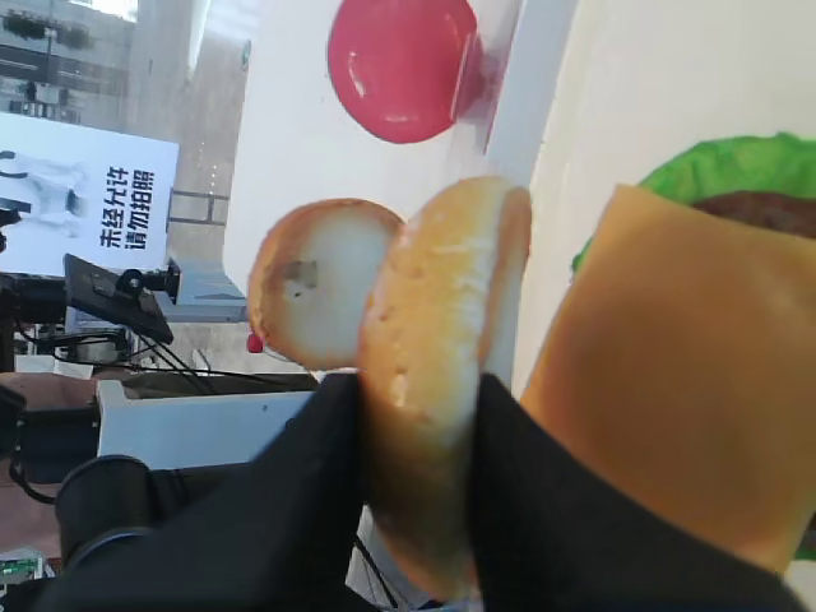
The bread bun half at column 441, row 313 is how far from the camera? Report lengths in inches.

roughly 4.1 inches

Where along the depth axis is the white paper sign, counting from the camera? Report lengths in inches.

roughly 94.5 inches

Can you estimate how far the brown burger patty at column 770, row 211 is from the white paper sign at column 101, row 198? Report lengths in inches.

roughly 102.5 inches

